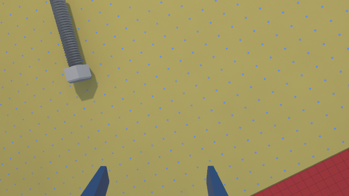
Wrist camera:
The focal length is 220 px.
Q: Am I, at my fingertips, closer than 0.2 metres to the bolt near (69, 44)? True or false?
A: True
